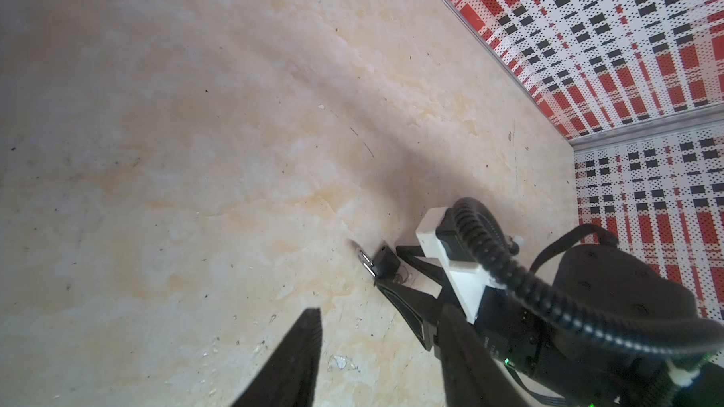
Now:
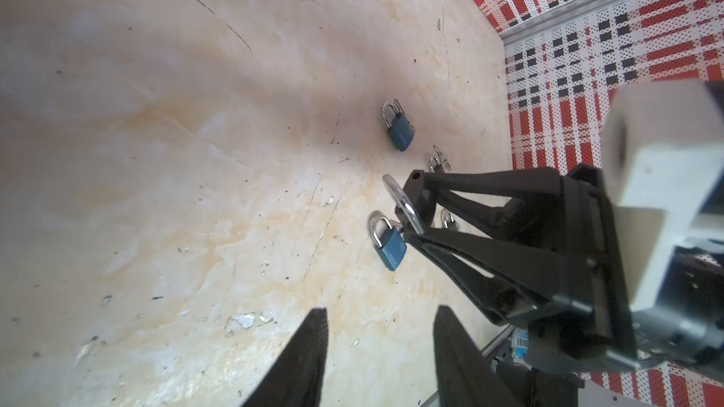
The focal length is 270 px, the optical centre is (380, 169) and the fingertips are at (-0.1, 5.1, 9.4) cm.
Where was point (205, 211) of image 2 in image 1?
[332, 267]
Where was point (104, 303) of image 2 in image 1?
[272, 319]
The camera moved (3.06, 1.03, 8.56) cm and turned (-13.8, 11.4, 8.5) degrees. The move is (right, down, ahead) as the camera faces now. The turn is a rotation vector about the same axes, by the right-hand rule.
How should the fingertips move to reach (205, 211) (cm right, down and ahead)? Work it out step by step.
Same point in image 1: (332, 267)
Lens distortion: small
Without the rotation = (332, 267) rotated by (13.8, -11.4, -8.5) degrees = (289, 211)
Disparity in x = 289 - 205 = 84 px
Pixels from centre = 289 - 380 = -91 px
Depth = (focal length · move right - pixels from centre · move ahead) / disparity = (270 · 3.06 - (-91) · 8.56) / 84 = (826.2 - (-778.96)) / 84 = 1605.16 / 84 = 19.1 cm
Right of the camera ≈ -12.5 cm
Down from the camera ≈ 2.7 cm
From the fingertips = (right, down, depth) - fingertips = (-12.5, 2.7, 19.1) - (-0.1, 5.1, 9.4) = (-12.4, -2.4, 9.7) cm
Between the fingers? no
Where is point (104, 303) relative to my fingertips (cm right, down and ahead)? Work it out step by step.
Same point in image 1: (272, 319)
Lens distortion: small
Without the rotation = (272, 319) rotated by (13.8, -11.4, -8.5) degrees = (239, 270)
Disparity in x = 239 - 104 = 135 px
Pixels from centre = 239 - 380 = -141 px
Depth = (focal length · move right - pixels from centre · move ahead) / disparity = (270 · 3.06 - (-141) · 8.56) / 135 = (826.2 - (-1206.96)) / 135 = 2033.16 / 135 = 15.1 cm
Right of the camera ≈ -15.5 cm
Down from the camera ≈ 7.0 cm
From the fingertips = (right, down, depth) - fingertips = (-15.5, 7.0, 15.1) - (-0.1, 5.1, 9.4) = (-15.4, 1.9, 5.7) cm
Between the fingers? no
